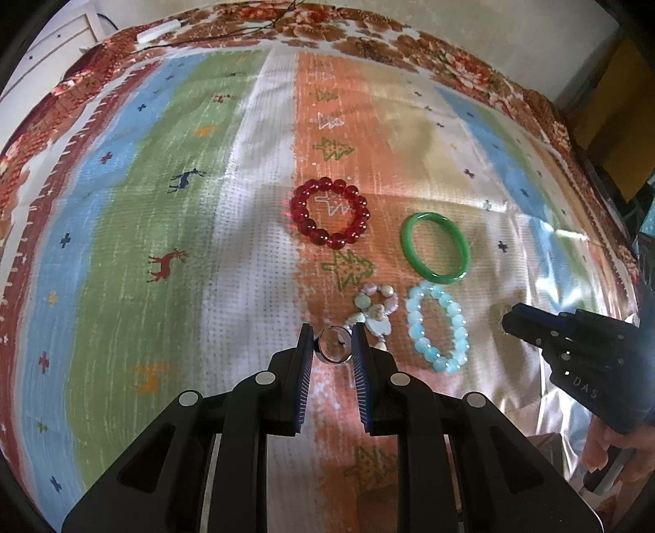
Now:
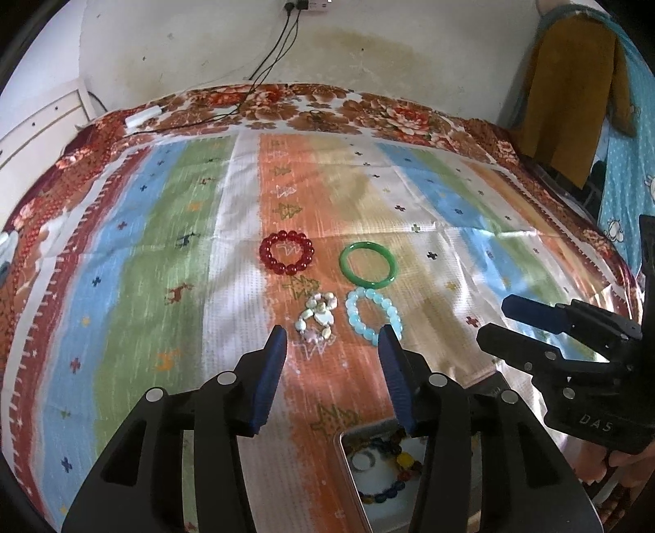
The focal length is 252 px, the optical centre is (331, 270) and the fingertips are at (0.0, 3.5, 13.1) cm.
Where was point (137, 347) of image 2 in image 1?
[110, 351]
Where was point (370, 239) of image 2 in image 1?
[438, 210]
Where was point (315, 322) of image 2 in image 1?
[366, 332]
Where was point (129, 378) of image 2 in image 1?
[103, 398]
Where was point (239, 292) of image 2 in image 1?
[257, 272]
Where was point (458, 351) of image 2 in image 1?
[513, 379]
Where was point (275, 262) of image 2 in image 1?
[314, 226]
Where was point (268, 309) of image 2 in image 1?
[299, 304]
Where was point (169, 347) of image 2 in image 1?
[152, 357]
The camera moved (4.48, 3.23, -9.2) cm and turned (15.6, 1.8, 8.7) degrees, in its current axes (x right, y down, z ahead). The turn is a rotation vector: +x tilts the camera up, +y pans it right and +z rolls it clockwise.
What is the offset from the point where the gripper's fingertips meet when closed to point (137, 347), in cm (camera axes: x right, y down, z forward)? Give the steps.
Match in image 1: (110, 351)
Lens distortion: too large to triangulate
Depth by eye ≈ 18.4 cm
Right of the camera ≈ -19.1 cm
Down from the camera ≈ 7.5 cm
From the fingertips = (right, down, depth) - fingertips = (-19.1, 7.5, 18.4) - (0.0, 3.5, 13.1) = (-19.1, 4.0, 5.3) cm
Between the fingers? no
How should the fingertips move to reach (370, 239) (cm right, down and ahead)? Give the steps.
Match in image 1: (438, 210)
Lens distortion: too large to triangulate
Depth by eye ≈ 34.9 cm
Right of the camera = (x - centre x) · depth / focal length = (370 - 331) · 34.9 / 252 = 5.4 cm
Down from the camera = (y - centre y) · depth / focal length = (239 - 270) · 34.9 / 252 = -4.3 cm
From the fingertips = (right, down, depth) - fingertips = (5.4, -4.3, 34.9) - (0.0, 3.5, 13.1) = (5.4, -7.8, 21.8) cm
Between the fingers? no
